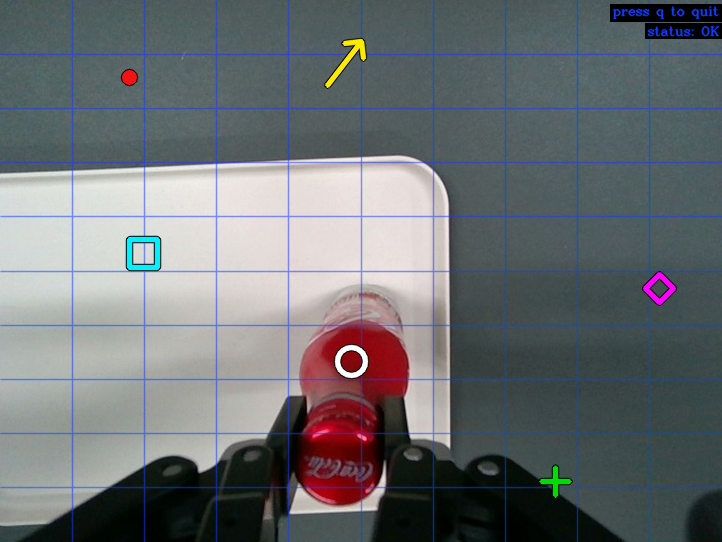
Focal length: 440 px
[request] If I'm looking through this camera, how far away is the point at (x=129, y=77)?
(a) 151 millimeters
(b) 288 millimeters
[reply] b
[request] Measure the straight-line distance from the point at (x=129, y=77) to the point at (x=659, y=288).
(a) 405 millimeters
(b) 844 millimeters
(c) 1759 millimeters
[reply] a
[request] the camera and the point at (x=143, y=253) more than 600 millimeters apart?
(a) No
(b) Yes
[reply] a
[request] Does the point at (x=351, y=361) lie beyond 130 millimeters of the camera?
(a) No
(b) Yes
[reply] b
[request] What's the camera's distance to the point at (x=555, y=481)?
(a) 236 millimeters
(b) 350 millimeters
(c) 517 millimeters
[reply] b
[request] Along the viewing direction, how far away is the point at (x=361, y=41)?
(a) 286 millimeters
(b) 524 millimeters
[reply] a
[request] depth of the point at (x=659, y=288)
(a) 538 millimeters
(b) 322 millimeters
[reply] b
